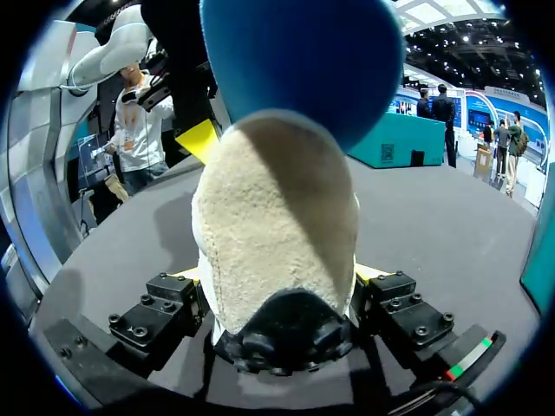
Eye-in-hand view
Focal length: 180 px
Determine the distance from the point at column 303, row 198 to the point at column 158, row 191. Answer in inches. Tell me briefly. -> Around 17.3 inches, point to point.
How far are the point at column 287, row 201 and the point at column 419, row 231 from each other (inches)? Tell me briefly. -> I get 8.0 inches.
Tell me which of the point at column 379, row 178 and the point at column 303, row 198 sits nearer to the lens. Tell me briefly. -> The nearer one is the point at column 303, row 198.
